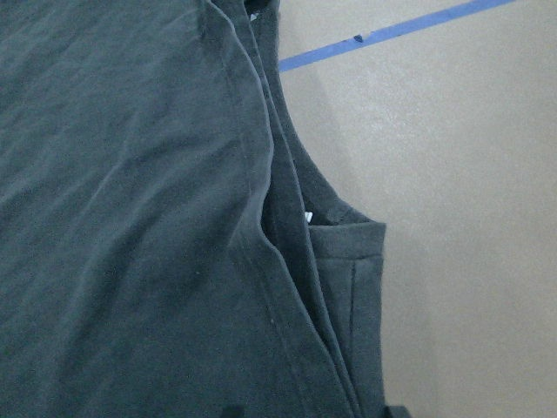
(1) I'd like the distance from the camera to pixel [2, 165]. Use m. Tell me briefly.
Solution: Close to 0.248 m.
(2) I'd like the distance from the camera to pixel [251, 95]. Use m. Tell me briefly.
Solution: Close to 0.217 m.
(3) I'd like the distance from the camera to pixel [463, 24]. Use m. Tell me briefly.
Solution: Close to 0.236 m.
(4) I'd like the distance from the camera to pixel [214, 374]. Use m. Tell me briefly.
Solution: Close to 0.170 m.
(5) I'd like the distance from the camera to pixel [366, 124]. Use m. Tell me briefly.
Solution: Close to 0.217 m.
